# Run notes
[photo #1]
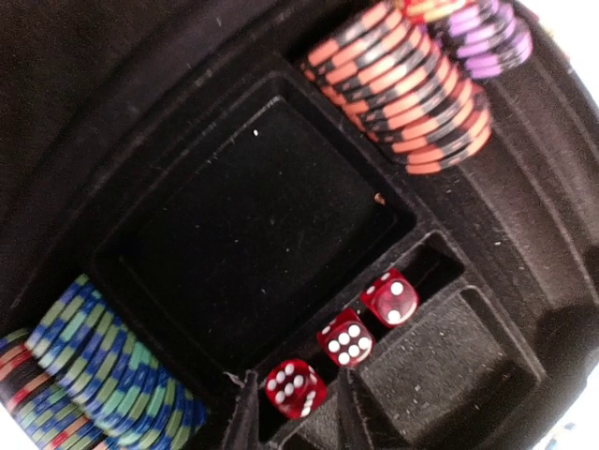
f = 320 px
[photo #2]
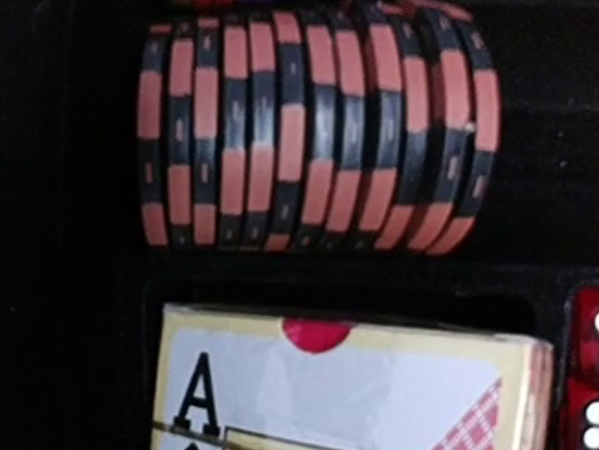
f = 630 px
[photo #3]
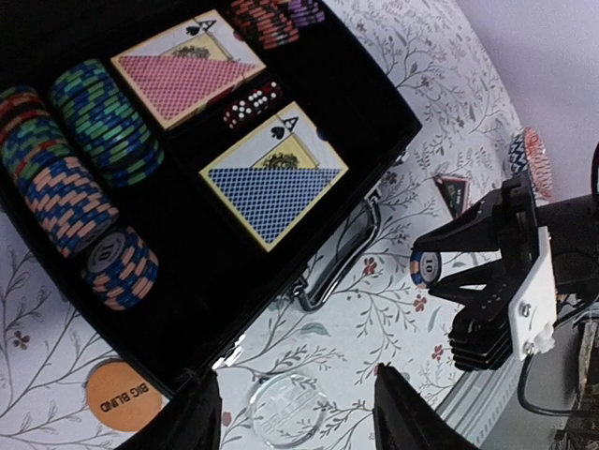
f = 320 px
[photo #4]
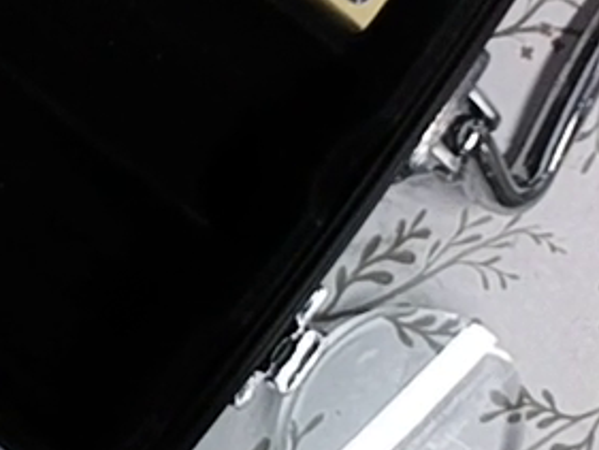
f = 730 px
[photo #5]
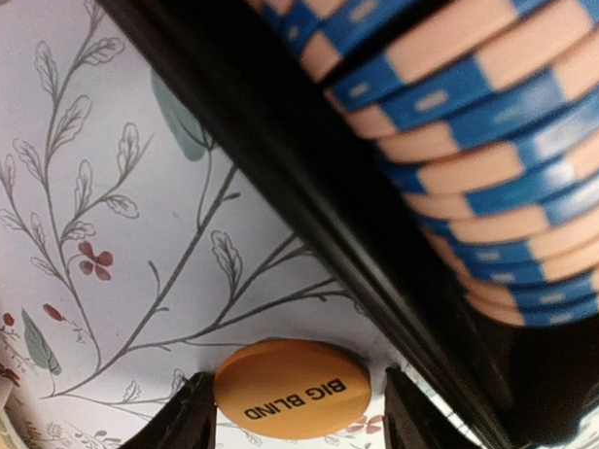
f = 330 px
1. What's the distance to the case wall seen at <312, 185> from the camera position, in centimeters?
3.5 centimetres
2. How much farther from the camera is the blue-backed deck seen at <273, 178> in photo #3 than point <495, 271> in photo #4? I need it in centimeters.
2.7 centimetres
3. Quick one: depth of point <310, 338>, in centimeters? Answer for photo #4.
16.2 centimetres
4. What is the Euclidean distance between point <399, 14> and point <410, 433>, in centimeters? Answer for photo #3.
46.3 centimetres
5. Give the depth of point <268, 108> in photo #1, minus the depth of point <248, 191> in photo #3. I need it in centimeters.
-7.9 centimetres
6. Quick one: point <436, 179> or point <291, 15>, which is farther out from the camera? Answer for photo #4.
Point <436, 179>
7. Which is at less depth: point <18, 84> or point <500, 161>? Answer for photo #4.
Point <18, 84>
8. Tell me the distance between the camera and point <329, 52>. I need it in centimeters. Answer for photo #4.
14.1 centimetres
